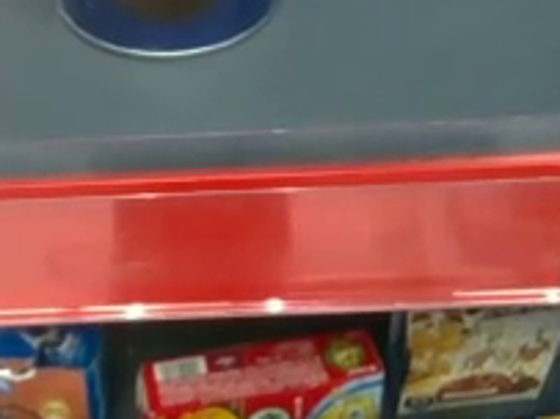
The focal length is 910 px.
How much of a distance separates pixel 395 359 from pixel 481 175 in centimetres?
36.8

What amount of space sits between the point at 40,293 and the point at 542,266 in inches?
5.40

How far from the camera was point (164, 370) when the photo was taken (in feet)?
1.767

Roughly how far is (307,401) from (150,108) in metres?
0.341

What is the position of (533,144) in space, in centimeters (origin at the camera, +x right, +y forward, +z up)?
(6.6, 25.3, 1.7)

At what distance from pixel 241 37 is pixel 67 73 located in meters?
0.052

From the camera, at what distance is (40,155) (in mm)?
238

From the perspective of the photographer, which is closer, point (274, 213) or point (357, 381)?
point (274, 213)

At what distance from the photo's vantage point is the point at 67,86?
0.254 meters

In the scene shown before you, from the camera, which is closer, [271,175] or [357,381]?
[271,175]

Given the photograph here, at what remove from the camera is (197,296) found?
0.815 ft

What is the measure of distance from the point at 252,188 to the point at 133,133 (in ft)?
0.115

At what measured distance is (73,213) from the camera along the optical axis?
23.5cm

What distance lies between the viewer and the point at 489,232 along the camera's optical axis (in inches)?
9.88

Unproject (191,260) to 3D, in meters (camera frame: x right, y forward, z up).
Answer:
(-0.024, 0.244, -0.014)

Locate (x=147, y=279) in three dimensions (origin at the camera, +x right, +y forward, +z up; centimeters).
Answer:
(-3.7, 24.5, -1.9)

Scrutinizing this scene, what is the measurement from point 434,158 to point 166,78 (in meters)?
0.077

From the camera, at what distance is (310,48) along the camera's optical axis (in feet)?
0.883

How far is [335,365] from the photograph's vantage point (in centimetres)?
55.1

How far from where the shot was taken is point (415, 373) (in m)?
0.593
